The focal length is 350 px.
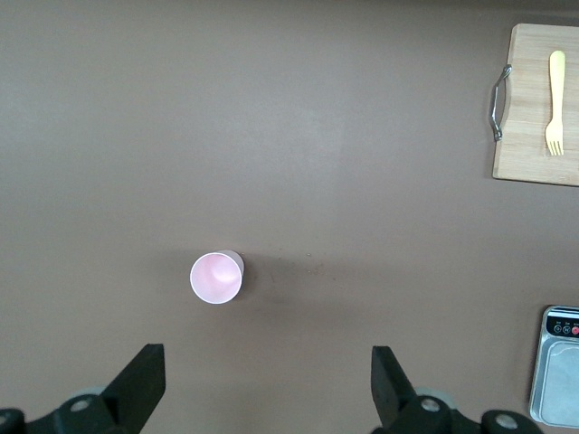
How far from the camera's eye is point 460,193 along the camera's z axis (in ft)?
1.886

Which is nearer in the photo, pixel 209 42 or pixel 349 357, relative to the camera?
pixel 209 42

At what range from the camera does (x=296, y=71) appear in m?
0.562

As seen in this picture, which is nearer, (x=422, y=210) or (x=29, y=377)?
(x=422, y=210)

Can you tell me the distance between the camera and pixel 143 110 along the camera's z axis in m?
0.573

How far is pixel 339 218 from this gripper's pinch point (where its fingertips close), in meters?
0.433

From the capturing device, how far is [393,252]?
58.7 cm

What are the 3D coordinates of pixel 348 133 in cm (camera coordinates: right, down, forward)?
(9.2, -14.2, 56.9)

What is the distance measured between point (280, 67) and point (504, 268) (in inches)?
19.58

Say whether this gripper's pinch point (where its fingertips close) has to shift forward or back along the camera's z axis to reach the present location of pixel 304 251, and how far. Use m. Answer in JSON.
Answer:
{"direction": "forward", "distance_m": 0.426}

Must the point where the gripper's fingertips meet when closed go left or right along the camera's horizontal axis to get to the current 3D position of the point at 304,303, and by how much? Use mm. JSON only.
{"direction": "right", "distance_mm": 31}

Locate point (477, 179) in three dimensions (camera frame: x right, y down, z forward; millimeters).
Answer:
(303, -68, 572)

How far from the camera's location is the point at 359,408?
61.3 centimetres

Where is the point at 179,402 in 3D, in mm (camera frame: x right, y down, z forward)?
(-201, 324, 620)

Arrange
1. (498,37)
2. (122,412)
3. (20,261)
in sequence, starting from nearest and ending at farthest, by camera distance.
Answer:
(122,412) → (498,37) → (20,261)

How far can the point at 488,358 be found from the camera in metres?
0.600

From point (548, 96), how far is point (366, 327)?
1.560ft

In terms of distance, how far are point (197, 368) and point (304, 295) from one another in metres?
0.230

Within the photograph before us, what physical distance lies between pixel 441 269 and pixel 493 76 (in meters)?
0.324

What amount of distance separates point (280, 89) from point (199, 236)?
276 mm

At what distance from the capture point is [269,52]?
1.837ft

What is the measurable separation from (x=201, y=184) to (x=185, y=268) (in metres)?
0.144

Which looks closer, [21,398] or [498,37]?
[498,37]

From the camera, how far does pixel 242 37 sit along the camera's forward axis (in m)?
0.558

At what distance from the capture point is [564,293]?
0.586 meters

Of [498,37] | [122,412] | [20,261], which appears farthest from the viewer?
[20,261]

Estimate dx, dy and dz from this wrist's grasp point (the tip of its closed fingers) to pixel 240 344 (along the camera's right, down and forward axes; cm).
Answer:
(-8.0, 15.2, 44.4)
